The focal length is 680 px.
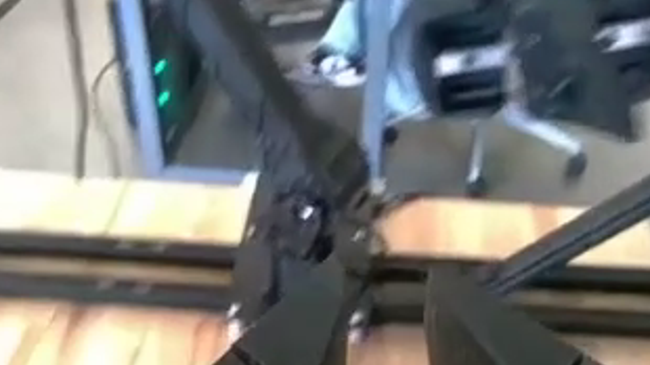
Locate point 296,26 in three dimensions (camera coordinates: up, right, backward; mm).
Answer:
(579, -106, -2527)

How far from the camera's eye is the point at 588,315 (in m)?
0.603

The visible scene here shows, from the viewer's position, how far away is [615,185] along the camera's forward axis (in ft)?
7.038

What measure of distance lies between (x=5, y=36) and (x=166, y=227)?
2.874 metres

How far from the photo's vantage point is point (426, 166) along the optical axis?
2187mm

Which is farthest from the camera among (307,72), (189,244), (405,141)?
(405,141)

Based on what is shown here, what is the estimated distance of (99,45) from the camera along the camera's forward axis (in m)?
3.049

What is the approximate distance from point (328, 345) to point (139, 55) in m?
1.648

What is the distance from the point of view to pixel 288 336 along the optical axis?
0.078 m

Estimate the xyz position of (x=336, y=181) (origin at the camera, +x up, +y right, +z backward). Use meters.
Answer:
(0.001, 0.009, -0.541)

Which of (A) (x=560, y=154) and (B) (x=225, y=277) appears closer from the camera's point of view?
(B) (x=225, y=277)

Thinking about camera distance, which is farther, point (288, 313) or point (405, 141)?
point (405, 141)

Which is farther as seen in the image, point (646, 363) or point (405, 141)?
point (405, 141)

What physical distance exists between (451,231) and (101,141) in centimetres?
193.1

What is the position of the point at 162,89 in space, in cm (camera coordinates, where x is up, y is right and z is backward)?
(24.3, -42.4, -177.5)

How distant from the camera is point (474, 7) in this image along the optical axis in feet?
0.986

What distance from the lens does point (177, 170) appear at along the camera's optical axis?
185.8cm

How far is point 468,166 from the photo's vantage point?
2184 millimetres

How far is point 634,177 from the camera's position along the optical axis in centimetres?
218.6

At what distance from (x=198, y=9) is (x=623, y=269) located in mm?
457

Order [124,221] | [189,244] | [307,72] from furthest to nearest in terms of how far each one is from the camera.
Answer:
[307,72], [124,221], [189,244]

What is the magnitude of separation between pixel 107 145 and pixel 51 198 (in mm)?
1708

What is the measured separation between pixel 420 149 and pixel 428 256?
5.359 feet
